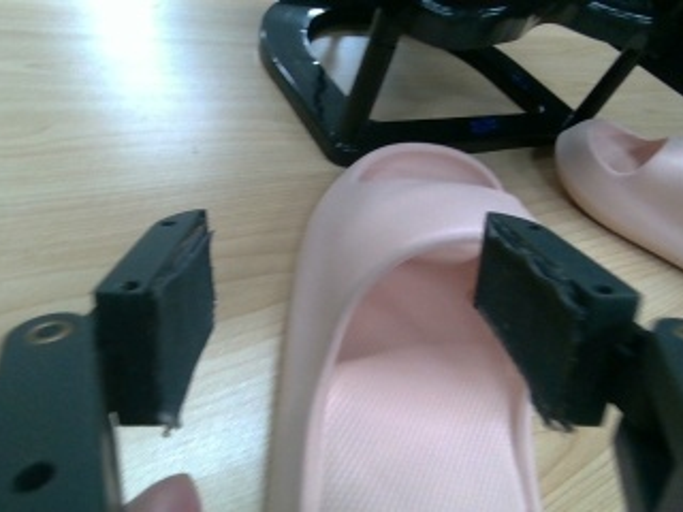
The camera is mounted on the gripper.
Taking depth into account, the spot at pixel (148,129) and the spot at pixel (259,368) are 0.161 m apart.
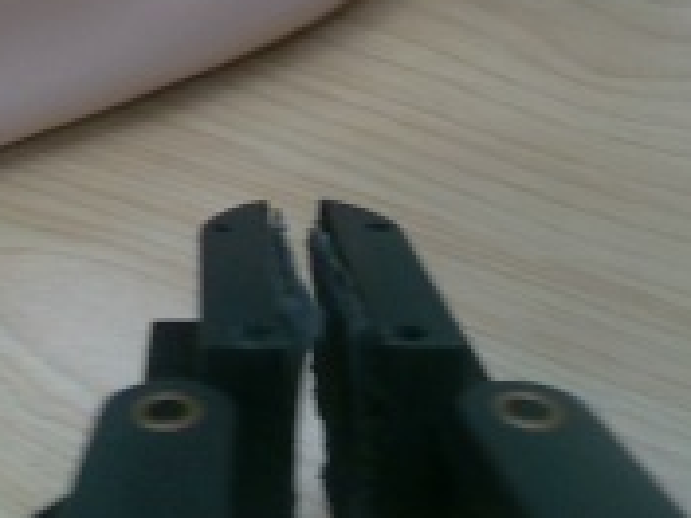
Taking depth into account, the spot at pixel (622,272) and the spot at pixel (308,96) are 0.073 m apart.
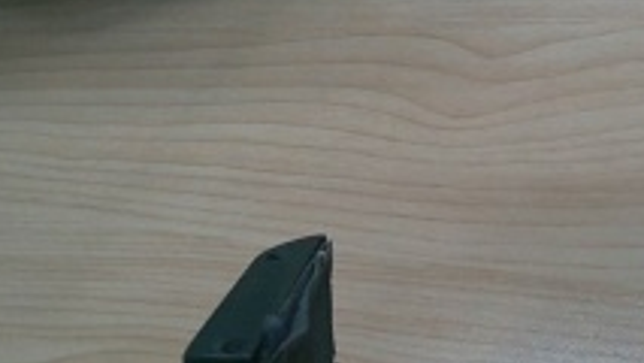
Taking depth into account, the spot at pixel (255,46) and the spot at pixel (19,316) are 0.116 m apart.
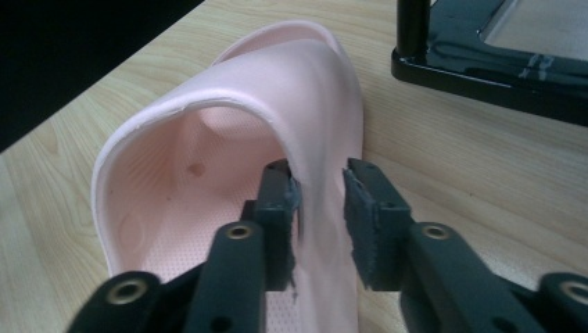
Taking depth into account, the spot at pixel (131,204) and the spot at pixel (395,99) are 0.146 m apart.
